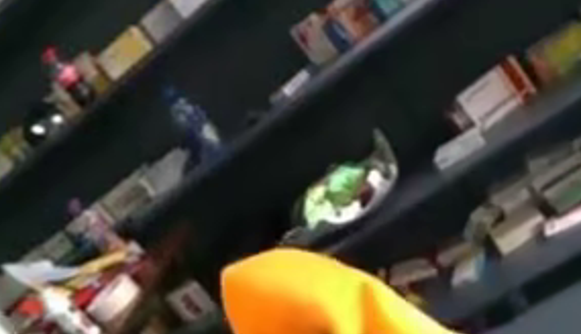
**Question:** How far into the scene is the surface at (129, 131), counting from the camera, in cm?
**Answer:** 202 centimeters.

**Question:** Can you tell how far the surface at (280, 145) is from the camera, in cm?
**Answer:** 195 centimeters.

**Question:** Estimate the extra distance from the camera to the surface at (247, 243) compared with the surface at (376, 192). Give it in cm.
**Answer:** 36 centimeters.

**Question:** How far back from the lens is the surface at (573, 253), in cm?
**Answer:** 155 centimeters.

